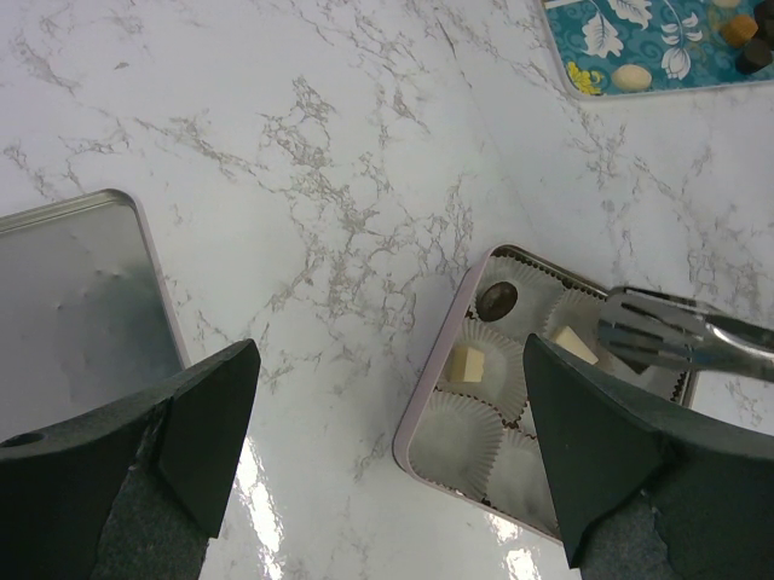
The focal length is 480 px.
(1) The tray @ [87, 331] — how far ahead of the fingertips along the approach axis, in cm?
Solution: Around 11.8 cm forward.
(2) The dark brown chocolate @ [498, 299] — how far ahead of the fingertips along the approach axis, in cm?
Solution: Around 15.4 cm forward.
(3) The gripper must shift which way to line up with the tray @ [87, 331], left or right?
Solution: That's left.
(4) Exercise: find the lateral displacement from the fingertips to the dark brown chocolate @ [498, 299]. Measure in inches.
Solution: I'd say 3.3 in right.
